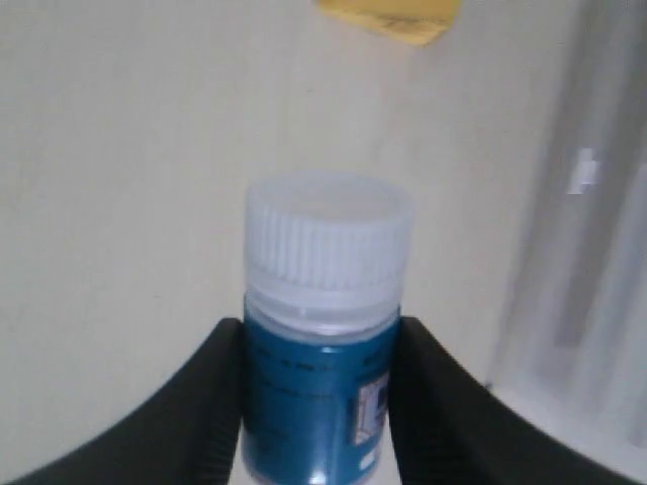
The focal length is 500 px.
### From this vantage point, how far off is pixel [453, 394]?
84 mm

### From the camera, how far is pixel [470, 225]?
328 mm

### In three-dimensional space, how far apart are pixel [70, 311] and pixel [307, 346]?
179 mm

